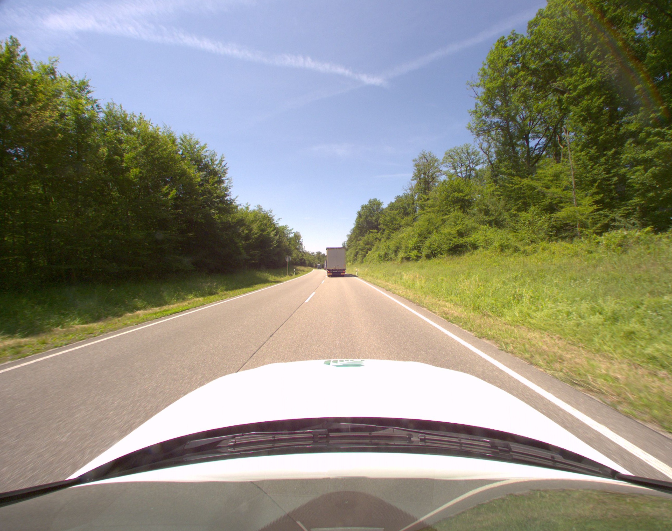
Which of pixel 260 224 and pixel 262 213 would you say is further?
pixel 262 213

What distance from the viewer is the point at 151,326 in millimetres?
6715

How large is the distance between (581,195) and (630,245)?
8.14 m

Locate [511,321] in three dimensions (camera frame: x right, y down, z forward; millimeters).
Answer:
(4703, 1564, 6928)

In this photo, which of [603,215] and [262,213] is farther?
[262,213]

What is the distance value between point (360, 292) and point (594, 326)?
9832 mm

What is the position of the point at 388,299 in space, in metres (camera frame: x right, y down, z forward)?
(2.12, 1.55, 11.25)

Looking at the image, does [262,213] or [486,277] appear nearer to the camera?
[486,277]

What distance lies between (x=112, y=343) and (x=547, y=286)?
40.8 ft

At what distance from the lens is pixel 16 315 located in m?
7.69

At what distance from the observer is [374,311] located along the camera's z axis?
8224mm

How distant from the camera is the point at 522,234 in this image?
17.3 metres

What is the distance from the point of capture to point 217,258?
1069 inches

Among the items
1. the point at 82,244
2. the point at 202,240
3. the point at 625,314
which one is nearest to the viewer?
the point at 625,314

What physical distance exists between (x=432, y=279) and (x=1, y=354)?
18.4m

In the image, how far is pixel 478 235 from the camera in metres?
21.7

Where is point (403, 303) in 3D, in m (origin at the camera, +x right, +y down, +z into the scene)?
(2.43, 1.53, 9.81)

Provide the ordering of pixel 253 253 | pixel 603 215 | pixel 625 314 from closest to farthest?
pixel 625 314, pixel 603 215, pixel 253 253

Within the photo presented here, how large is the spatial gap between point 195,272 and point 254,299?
1434 cm

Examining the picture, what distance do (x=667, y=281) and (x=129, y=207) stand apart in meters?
22.0

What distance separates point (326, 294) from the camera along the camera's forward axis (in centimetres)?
1368

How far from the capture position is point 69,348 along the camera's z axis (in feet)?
16.5

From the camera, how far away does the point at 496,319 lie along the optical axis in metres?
7.51
